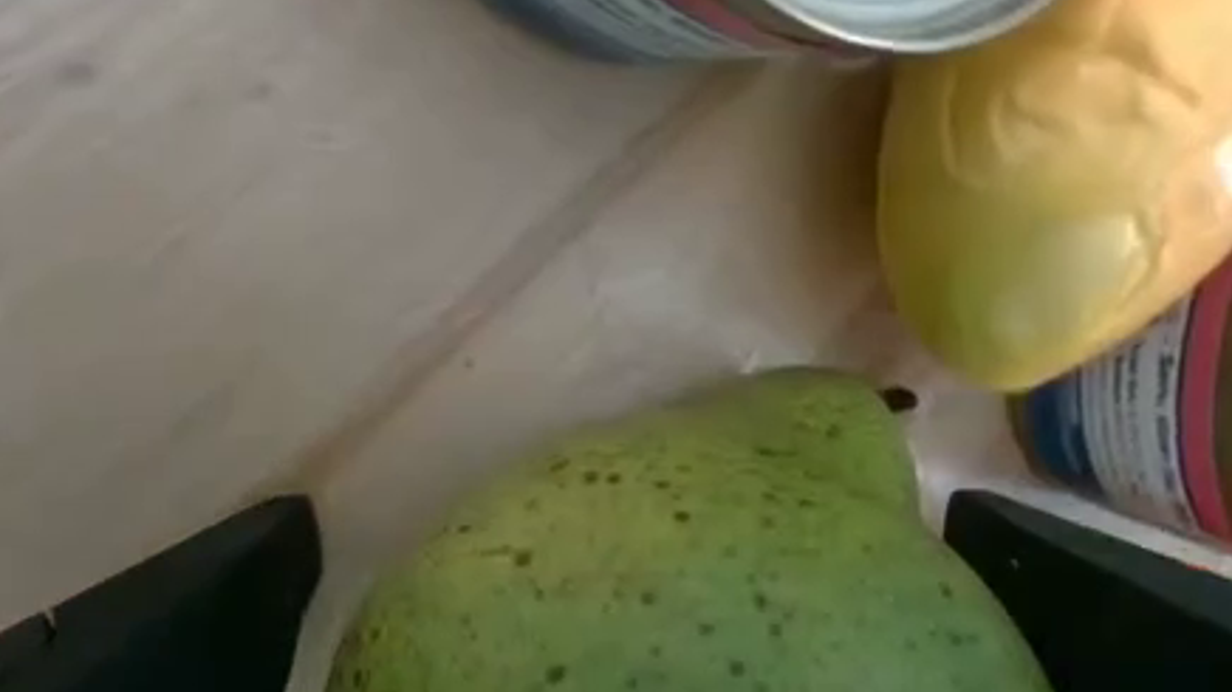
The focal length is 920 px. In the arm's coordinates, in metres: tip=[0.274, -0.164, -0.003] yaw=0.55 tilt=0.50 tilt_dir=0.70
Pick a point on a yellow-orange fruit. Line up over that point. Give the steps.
Yellow-orange fruit: at (1140, 131)
Where the gripper would land: (623, 525)
Error right in the image ≈ 0.055 m
Error up in the image ≈ 0.045 m
Image right, in the arm's axes = (cos(yaw), sin(yaw)) = (cos(0.55), sin(0.55)) = (0.853, 0.523)
Image up, in the arm's axes = (-sin(yaw), cos(yaw)) = (-0.523, 0.853)
Move = error right × image right + error up × image up = 0.055 × (0.853, 0.523) + 0.045 × (-0.523, 0.853) = (0.023, 0.067) m
New position = tip + move = (0.274, -0.164) + (0.023, 0.067) = (0.297, -0.097) m
Distance to move = √(0.023² + 0.067²) = 0.071 m
Lined up before the move (within 0.02 m)? 0.071 ≥ 0.02, so no
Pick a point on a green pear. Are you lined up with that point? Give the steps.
Green pear: at (688, 625)
Where the gripper would land: (623, 525)
Error right in the image ≈ -0.017 m (as if seen from straight overhead; perspective puts the point's pixel right of the landing spot)
Error up in the image ≈ 0.010 m (as if seen from straight overhead; perspective puts the point's pixel below the landing spot)
Image right, in the arm's axes = (cos(yaw), sin(yaw)) = (cos(0.55), sin(0.55)) = (0.853, 0.523)
Image up, in the arm's axes = (-sin(yaw), cos(yaw)) = (-0.523, 0.853)
Move = error right × image right + error up × image up = -0.017 × (0.853, 0.523) + 0.010 × (-0.523, 0.853) = (-0.020, 0.000) m
New position = tip + move = (0.274, -0.164) + (-0.020, 0.000) = (0.254, -0.164) m
Distance to move = √((-0.020)² + 0.000²) = 0.02000 m
Lined up (within 0.02 m)? 0.02000 ≥ 0.02, so no
